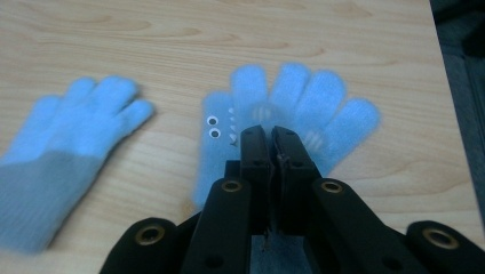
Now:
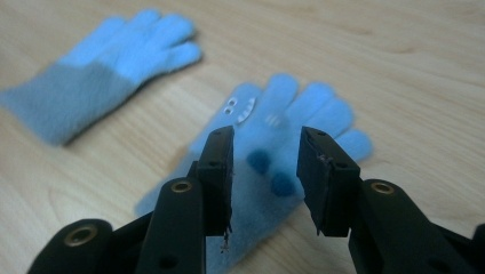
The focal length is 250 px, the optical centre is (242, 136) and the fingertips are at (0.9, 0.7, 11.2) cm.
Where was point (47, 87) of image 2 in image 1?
[4, 197]
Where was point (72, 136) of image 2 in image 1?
[54, 234]
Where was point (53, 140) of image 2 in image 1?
[36, 248]
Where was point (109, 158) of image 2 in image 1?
[102, 239]
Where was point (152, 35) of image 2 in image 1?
[97, 104]
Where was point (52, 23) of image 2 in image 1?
out of view
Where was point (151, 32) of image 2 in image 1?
[94, 101]
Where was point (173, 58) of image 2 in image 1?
[128, 120]
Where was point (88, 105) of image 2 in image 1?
[61, 196]
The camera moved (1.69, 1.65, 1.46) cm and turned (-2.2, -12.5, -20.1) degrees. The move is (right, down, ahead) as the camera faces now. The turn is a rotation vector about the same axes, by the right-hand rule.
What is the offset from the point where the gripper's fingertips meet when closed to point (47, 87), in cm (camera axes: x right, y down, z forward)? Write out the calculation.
Same point in image 1: (4, 197)
Lens distortion: small
Corrected for the turn = (4, 197) rotated by (2.2, 12.5, 20.1) degrees = (87, 115)
Shift in x = 87 − 47 = 40 px
Pixels from centre = 87 − 242 = -155 px
Depth = (focal length × move right − pixels from centre × move ahead) / shift = (250 × 1.69 − (-155) × 1.46) / 40 = (422.5 − (-226.3)) / 40 = 648.8 / 40 = 16.2 cm
Right of the camera ≈ -12.8 cm
Down from the camera ≈ -3.2 cm
From the fingertips = (right, down, depth) − fingertips = (-12.8, -3.2, 16.2) − (0.9, 0.7, 11.2) = (-13.7, -3.9, 5.0) cm
If I closed now, would that point be between the fingertips? no
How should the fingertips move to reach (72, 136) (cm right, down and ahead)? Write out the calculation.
Same point in image 1: (54, 234)
Lens distortion: small
Corrected for the turn = (54, 234) rotated by (2.2, 12.5, 20.1) degrees = (112, 159)
Shift in x = 112 − 72 = 40 px
Pixels from centre = 112 − 242 = -130 px
Depth = (focal length × move right − pixels from centre × move ahead) / shift = (250 × 1.69 − (-130) × 1.46) / 40 = (422.5 − (-189.8)) / 40 = 612.3 / 40 = 15.3 cm
Right of the camera = (x − centre x) × depth / focal length = (72 − 242) × 15.3 / 250 = -10.4 cm
Down from the camera = (y − centre y) × depth / focal length = (136 − 136) × 15.3 / 250 = 0.0 cm
From the fingertips = (right, down, depth) − fingertips = (-10.4, 0.0, 15.3) − (0.9, 0.7, 11.2) = (-11.3, -0.7, 4.1) cm
If I closed now, would that point be between the fingertips? no
